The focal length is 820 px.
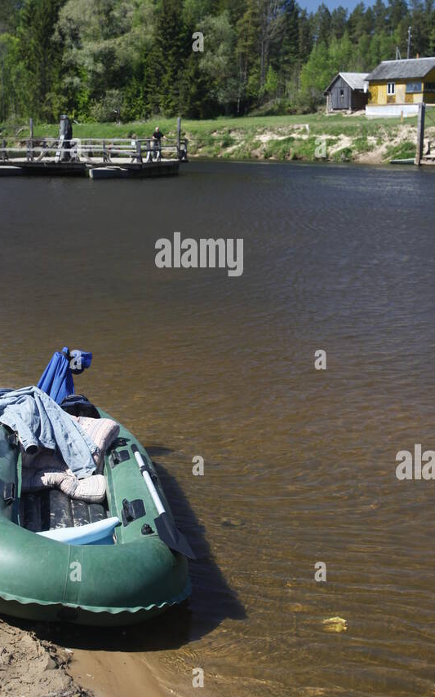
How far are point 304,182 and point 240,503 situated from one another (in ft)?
115

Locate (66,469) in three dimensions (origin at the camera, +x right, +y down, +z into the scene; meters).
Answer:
(-1.24, 1.00, 6.83)

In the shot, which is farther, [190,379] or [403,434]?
[190,379]

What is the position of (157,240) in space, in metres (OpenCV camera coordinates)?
(-1.69, -3.02, 22.89)

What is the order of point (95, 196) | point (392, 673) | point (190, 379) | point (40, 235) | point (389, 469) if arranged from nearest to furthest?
point (392, 673) → point (389, 469) → point (190, 379) → point (40, 235) → point (95, 196)

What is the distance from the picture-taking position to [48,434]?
687 centimetres

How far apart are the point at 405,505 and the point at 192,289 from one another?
30.3ft

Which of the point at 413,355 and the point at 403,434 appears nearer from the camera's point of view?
the point at 403,434

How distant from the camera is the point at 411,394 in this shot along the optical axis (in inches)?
416

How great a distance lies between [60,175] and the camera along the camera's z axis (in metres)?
48.2

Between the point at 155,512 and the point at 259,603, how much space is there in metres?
1.06

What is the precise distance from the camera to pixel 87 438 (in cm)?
700

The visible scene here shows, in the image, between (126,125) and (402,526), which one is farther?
(126,125)

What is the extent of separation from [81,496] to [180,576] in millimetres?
1263

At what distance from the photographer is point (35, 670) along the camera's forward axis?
15.8ft

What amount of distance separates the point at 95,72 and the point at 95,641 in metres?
71.2

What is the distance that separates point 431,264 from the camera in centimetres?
1975

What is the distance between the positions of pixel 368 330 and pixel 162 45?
64.3m

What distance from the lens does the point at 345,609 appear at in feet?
20.1

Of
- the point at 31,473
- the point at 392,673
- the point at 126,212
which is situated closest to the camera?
the point at 392,673

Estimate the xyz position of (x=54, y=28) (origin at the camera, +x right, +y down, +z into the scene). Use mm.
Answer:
(-14878, -29144, 72929)

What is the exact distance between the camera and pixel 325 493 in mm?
7930

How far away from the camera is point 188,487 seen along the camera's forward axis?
7.94 metres
